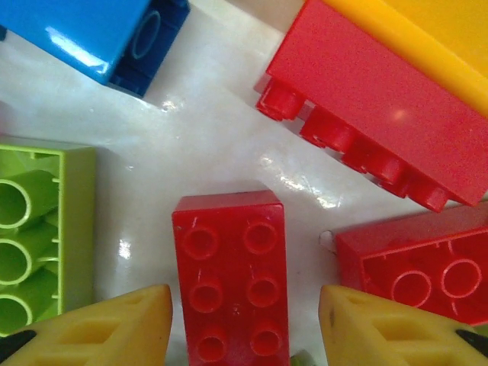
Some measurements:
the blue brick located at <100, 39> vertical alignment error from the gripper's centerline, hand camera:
up by 73 mm
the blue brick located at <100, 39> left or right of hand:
left
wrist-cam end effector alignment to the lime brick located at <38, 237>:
left by 59 mm; up by 22 mm
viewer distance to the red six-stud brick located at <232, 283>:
87 mm
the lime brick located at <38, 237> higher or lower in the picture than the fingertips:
higher
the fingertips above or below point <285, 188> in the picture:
below
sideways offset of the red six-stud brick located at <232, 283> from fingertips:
left by 4 mm
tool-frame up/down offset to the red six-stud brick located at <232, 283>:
up by 9 mm
